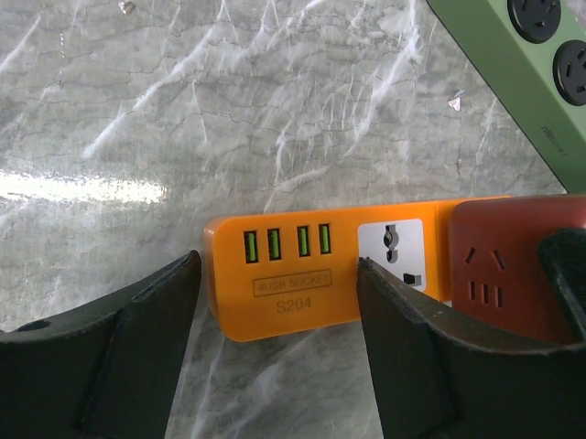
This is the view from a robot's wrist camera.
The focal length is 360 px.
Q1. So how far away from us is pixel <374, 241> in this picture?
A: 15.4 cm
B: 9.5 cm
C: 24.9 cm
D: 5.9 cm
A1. A

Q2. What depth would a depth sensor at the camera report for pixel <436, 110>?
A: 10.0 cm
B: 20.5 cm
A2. B

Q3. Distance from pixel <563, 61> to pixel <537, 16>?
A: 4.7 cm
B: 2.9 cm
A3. B

